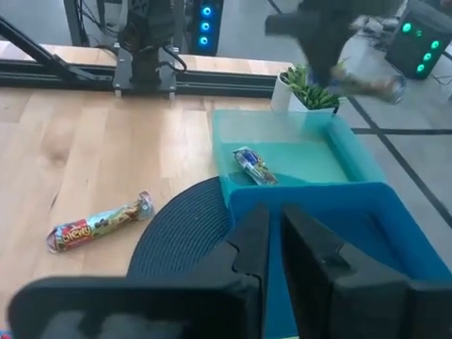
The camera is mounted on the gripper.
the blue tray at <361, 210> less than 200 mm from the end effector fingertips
No

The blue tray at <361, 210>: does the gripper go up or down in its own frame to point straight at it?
Down

